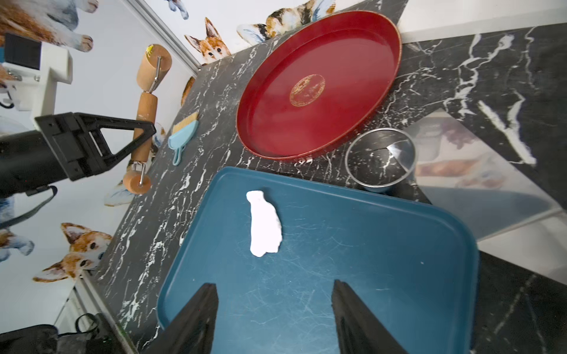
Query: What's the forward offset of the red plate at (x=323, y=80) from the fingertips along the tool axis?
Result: Roughly 33.8 centimeters.
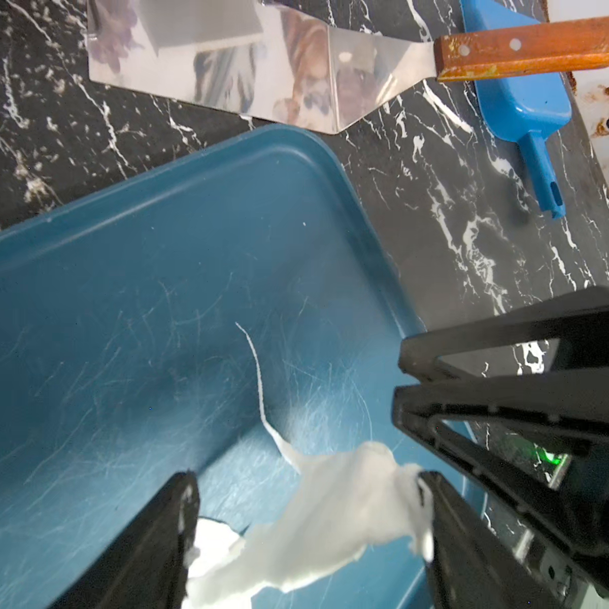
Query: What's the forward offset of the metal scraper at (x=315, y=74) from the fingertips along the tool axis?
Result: Roughly 18.2 centimeters.
